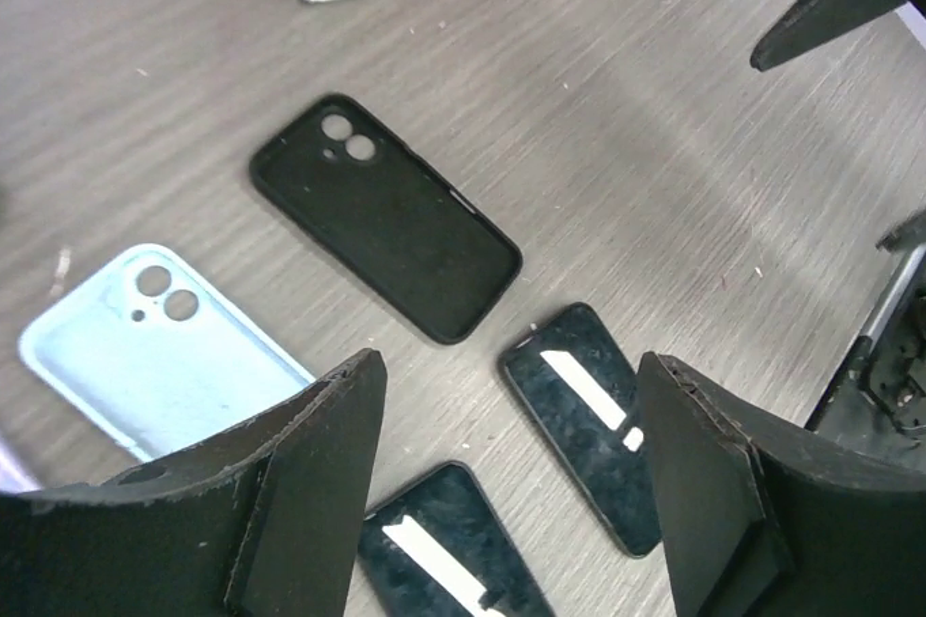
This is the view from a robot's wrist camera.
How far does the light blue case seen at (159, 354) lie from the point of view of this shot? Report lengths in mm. 279 millimeters.
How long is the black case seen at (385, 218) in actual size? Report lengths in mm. 154 millimeters.
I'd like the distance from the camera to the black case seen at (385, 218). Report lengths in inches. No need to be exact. 13 inches.
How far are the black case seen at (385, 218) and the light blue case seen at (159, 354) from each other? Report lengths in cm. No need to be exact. 13 centimeters.
